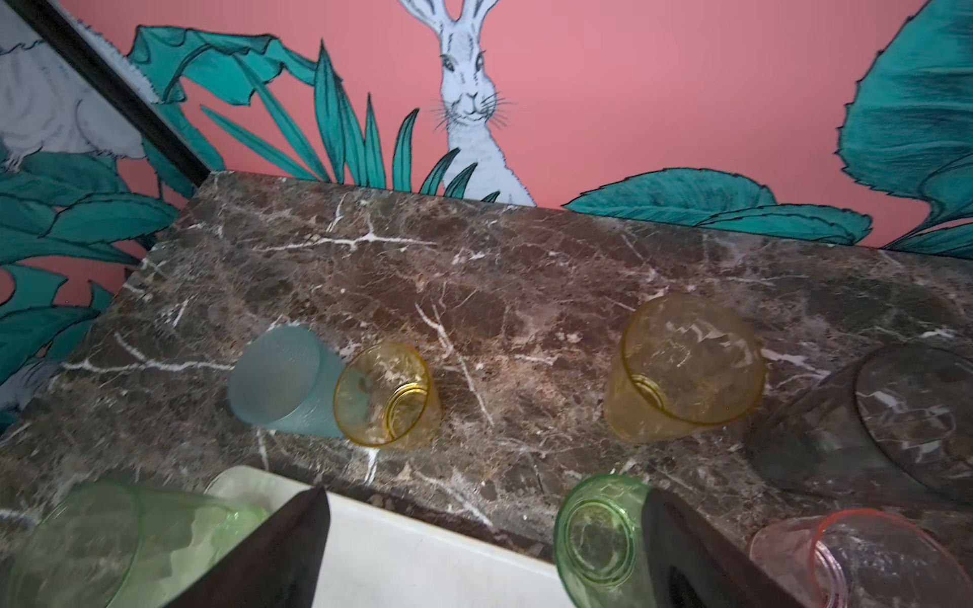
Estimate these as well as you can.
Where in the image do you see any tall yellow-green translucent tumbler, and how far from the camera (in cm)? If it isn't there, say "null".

(104, 541), 21.5 centimetres

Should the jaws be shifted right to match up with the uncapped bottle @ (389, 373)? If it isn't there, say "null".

null

